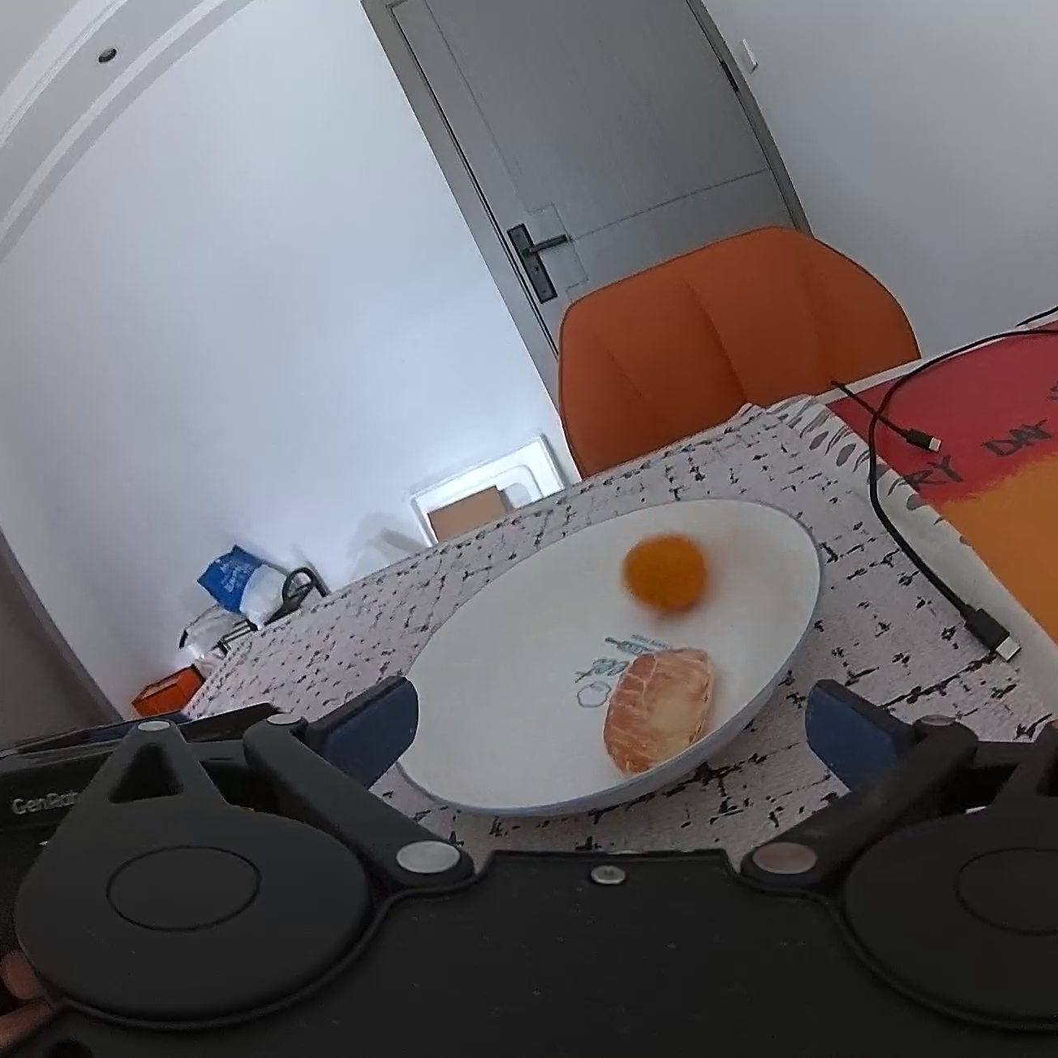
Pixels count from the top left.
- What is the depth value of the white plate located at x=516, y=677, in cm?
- 30.2 centimeters
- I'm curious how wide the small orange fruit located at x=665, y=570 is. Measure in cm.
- 4.0 centimeters
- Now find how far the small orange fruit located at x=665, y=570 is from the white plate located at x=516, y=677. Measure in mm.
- 94 millimeters
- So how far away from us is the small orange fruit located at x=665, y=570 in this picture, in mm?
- 288 millimeters
